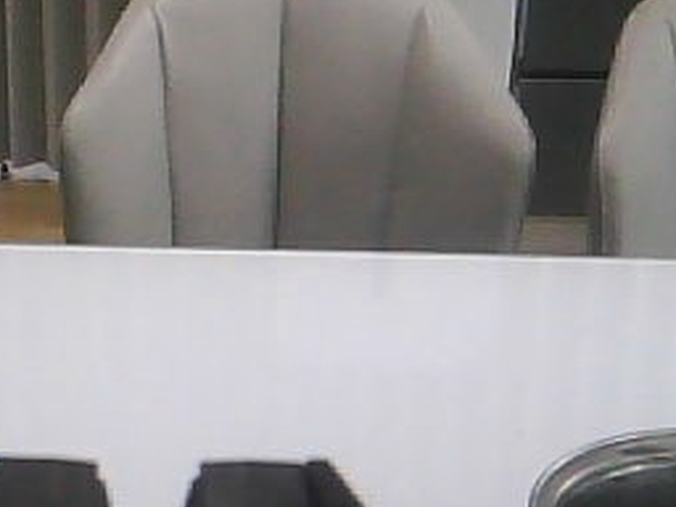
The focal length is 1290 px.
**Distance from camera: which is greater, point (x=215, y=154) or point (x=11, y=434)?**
point (x=215, y=154)

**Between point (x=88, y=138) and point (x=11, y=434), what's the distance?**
approximately 2.1 feet

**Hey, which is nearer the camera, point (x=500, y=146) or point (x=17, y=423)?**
point (x=17, y=423)

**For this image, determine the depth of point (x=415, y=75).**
approximately 4.4 feet

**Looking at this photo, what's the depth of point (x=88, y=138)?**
approximately 4.0 feet

